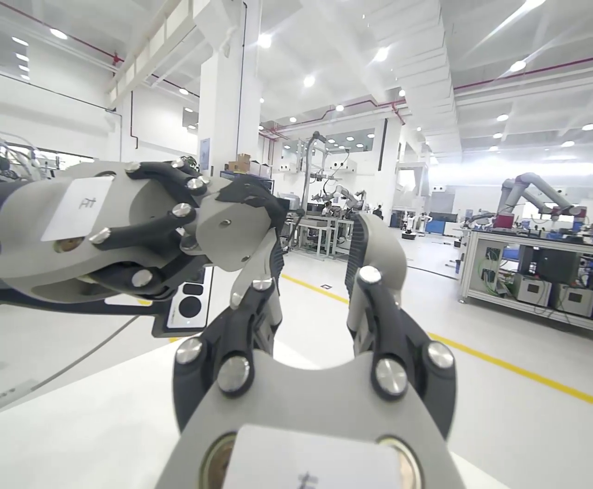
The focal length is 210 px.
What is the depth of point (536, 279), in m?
2.290
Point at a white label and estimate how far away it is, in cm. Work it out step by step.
Location: (268, 457)
Edges: (231, 456), (397, 456)
Span in the image = 397 - 231 = 166 px
Physical span ≈ 3.4 cm
Depth = focal length · physical span / span in the image = 210 · 3.4 / 166 = 4.3 cm
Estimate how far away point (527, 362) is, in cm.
157.0
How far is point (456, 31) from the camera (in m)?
3.760
